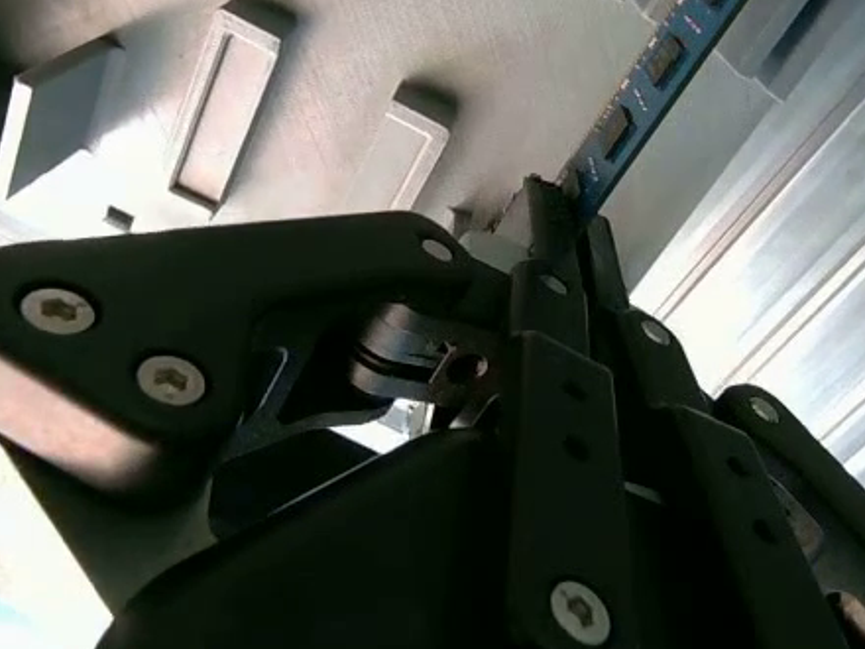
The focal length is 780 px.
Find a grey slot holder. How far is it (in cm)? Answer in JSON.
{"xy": [248, 32], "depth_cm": 19.0}
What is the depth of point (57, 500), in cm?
7.1
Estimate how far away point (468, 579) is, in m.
0.073
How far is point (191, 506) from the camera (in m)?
0.077
